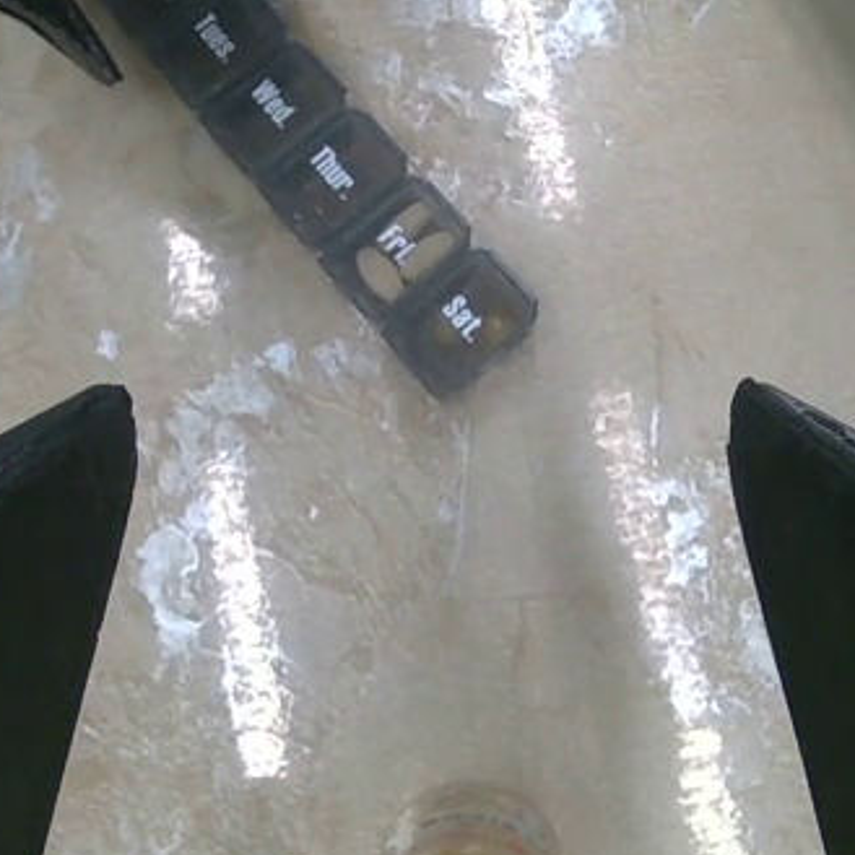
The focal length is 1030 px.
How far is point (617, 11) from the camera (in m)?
0.327
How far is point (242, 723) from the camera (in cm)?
28.3
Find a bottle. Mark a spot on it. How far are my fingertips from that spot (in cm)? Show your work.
Where the fingertips would meet: pixel (429, 406), depth ≈ 14.9 cm
Bottle: pixel (466, 838), depth ≈ 23.4 cm
Ahead = object depth - fingertip depth = 23.4 - 14.9 = 8.5 cm
Right of the fingertips ≈ 0.8 cm
Down from the fingertips ≈ 11.0 cm
Straight-line distance = √(ahead² + right² + down²) = √(8.5² + 0.8² + 11.0²) = 13.9 cm
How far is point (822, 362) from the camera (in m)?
0.297
